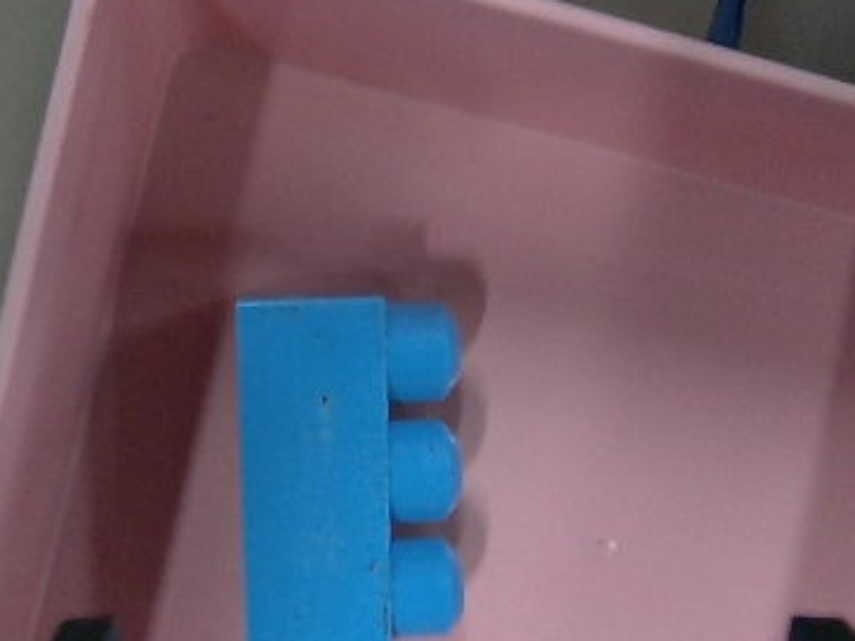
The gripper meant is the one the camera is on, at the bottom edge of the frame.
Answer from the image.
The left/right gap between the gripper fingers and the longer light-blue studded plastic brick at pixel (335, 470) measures 2.3 cm left.
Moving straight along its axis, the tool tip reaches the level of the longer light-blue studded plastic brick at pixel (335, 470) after 12.1 cm.
